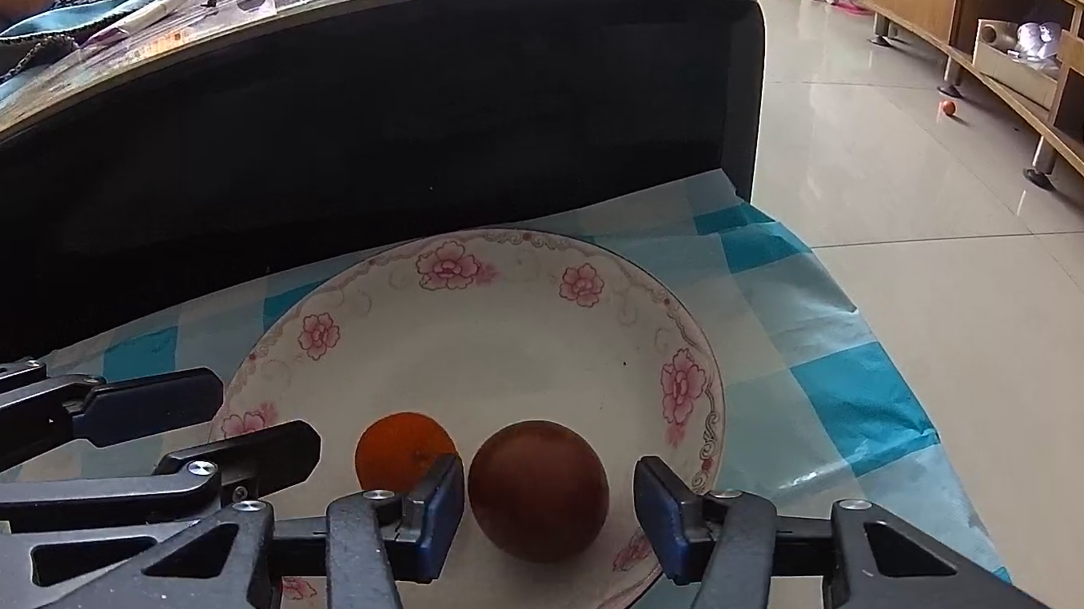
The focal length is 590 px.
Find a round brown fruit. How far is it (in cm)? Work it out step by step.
Location: (536, 480)
Edge pixels: (538, 421), (538, 562)
Apparent span = 562 − 421 = 141 px
Actual span ≈ 3.4 cm
Distance from the camera = focal length × actual span / apparent span = 590 × 3.4 / 141 = 14.2 cm
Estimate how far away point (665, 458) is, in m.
0.183
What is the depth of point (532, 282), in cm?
24.4
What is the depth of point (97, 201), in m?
0.250
